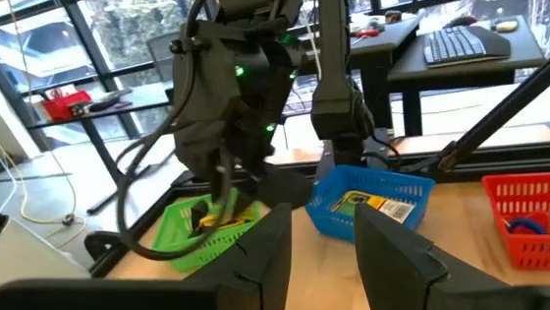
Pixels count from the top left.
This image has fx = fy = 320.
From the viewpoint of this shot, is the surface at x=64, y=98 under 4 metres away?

Yes.

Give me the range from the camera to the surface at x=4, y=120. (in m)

3.65

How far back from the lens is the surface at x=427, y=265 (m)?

0.06

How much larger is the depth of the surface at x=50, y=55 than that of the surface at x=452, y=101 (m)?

0.90

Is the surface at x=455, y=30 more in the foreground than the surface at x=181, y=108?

No.

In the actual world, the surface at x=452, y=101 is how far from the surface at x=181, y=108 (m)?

2.92

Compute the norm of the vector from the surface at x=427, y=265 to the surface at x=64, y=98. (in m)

2.73

